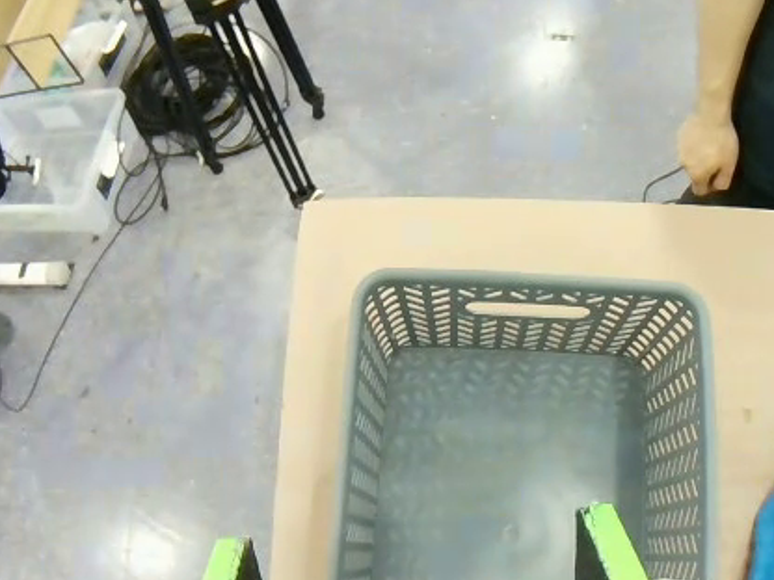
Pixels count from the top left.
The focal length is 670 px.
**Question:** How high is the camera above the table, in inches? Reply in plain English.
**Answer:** The camera is at 20.0 inches.

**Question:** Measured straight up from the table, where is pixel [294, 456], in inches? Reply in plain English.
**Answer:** Its height is 0.0 inches.

